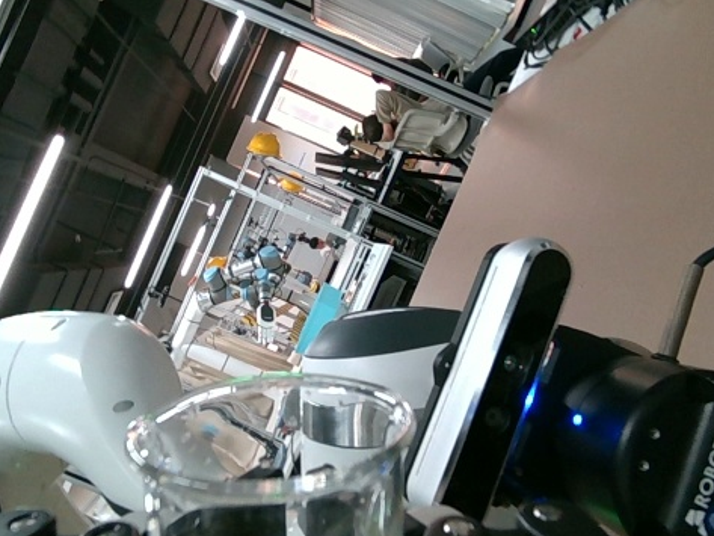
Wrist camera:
greater camera distance (the spot at column 535, row 289, the spot at column 192, row 459): The spot at column 535, row 289
viewer distance to the spot at column 535, row 471: 19cm
nearest to cam (the spot at column 129, row 346|the spot at column 450, row 299): The spot at column 129, row 346
the spot at column 649, row 168 depth: 55cm
